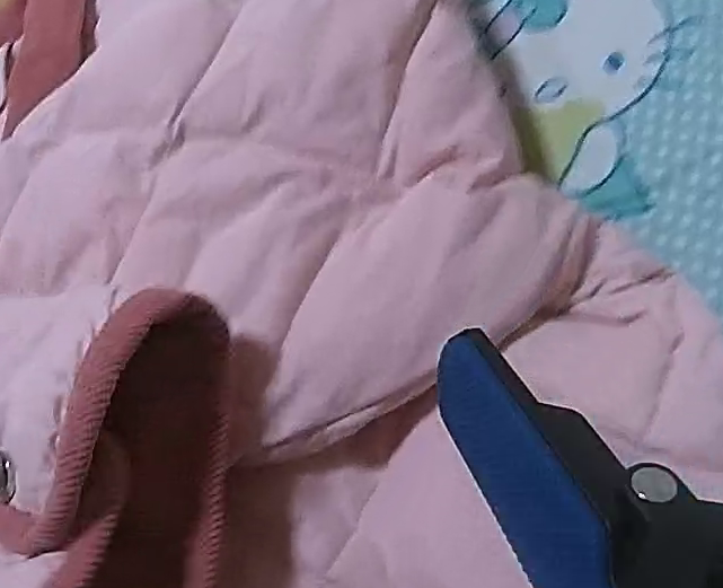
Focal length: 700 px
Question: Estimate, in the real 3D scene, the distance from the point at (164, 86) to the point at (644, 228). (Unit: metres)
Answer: 0.174

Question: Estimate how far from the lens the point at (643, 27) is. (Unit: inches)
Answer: 8.6

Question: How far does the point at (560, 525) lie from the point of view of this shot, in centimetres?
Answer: 8.5

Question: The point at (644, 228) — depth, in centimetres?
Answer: 20.1

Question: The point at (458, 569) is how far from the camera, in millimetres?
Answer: 161

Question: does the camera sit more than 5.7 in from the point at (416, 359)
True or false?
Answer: true

